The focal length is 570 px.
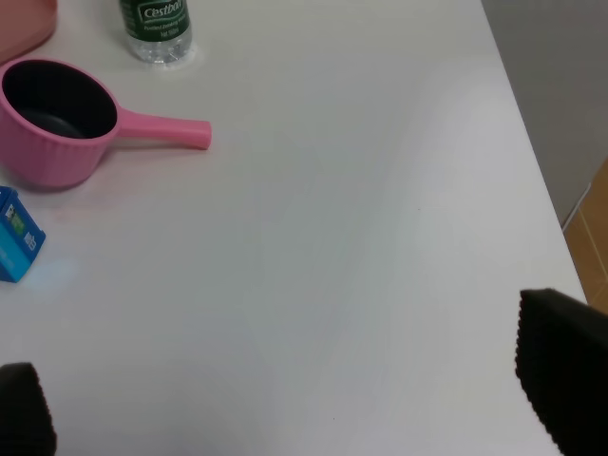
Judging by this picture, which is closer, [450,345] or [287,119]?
[450,345]

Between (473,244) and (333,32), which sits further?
(333,32)

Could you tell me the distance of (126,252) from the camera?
40.6cm

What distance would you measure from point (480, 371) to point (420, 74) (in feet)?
0.956

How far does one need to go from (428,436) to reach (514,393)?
59mm

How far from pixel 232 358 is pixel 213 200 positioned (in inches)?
5.23

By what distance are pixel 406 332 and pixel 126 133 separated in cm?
25.1

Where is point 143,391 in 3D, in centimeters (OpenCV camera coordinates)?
(-9.4, 9.5, 34.2)

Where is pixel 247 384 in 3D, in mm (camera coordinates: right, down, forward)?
(-33, 92, 344)

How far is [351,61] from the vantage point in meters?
0.543

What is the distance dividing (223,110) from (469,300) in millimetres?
264

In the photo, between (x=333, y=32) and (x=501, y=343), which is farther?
(x=333, y=32)

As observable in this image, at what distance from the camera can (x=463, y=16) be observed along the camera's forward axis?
58.8cm

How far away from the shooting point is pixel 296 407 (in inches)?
13.20

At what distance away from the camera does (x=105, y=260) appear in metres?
0.402

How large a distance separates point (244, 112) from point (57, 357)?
0.252 meters

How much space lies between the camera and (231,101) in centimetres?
50.9

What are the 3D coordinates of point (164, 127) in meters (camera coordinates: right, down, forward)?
(-0.106, -0.080, 0.443)

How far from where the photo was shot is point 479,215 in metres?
0.424

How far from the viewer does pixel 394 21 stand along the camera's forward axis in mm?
584

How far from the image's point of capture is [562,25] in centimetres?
70.2
